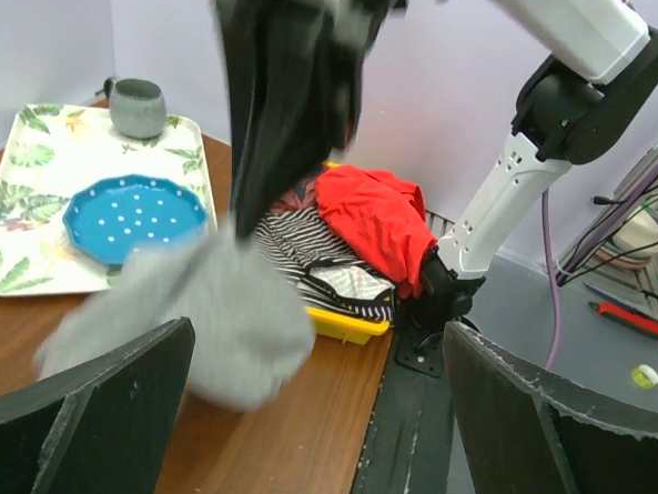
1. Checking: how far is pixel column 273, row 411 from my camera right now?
529 mm
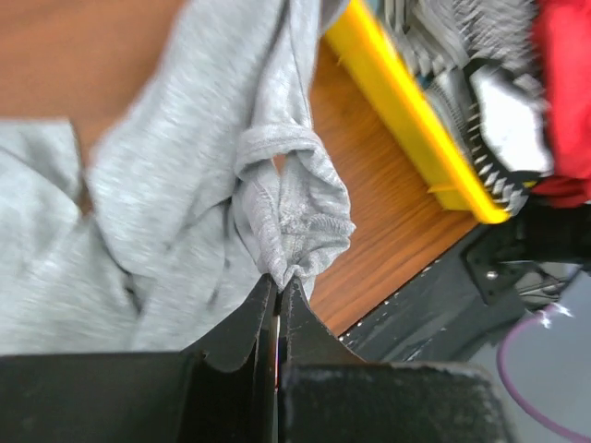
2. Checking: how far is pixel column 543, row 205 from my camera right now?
383 mm
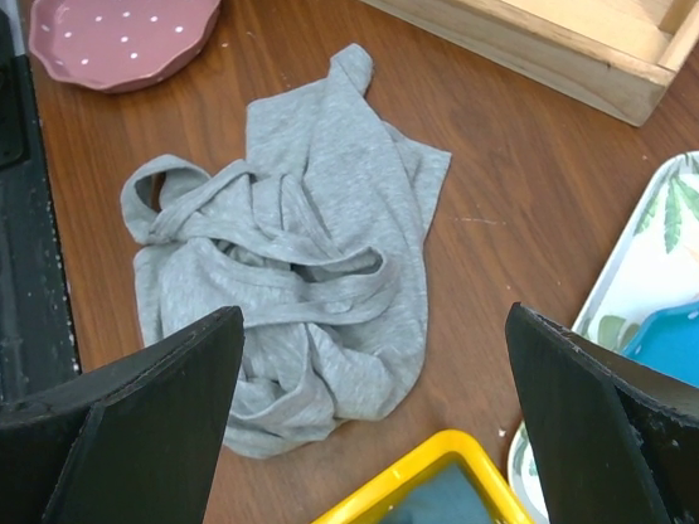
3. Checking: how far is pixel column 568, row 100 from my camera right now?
408 mm
